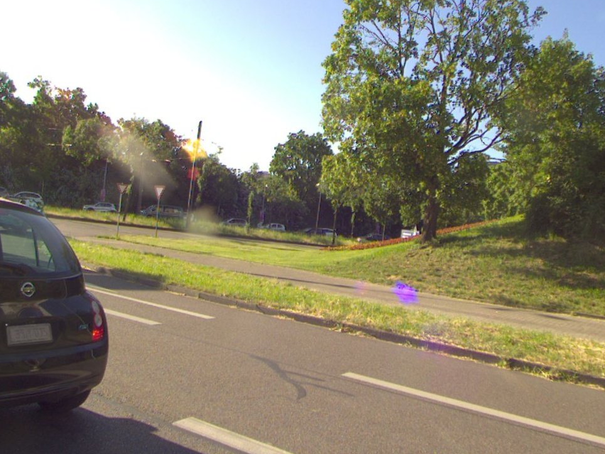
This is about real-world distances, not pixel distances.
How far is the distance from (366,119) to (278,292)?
333 inches

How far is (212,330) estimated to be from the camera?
914 centimetres

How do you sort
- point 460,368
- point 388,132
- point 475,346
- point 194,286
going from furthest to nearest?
point 388,132 → point 194,286 → point 475,346 → point 460,368

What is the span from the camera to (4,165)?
7044 cm

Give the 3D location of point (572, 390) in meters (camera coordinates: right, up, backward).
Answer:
(3.55, -2.08, -8.34)

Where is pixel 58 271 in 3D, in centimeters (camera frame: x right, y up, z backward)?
(-168, -30, -418)

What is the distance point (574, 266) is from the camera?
1919 cm

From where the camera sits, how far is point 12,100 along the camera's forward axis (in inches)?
2867

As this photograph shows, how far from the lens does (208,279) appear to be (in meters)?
14.7

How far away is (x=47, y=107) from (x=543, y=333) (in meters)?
74.2

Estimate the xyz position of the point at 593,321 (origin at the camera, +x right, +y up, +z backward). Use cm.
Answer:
(690, -215, -1505)

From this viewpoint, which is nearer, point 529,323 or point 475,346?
point 475,346

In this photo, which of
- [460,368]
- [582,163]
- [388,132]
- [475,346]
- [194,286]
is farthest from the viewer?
[582,163]

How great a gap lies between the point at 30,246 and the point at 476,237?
2171cm

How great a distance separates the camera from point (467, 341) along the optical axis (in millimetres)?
10257

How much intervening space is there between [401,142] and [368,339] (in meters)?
13.7

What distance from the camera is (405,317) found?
1140 centimetres

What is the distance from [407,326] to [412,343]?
2.14 feet

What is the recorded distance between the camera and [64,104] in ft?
239

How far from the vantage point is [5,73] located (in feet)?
238

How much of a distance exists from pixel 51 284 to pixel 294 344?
516 centimetres

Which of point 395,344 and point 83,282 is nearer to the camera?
point 83,282

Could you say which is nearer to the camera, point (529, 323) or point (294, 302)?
point (294, 302)
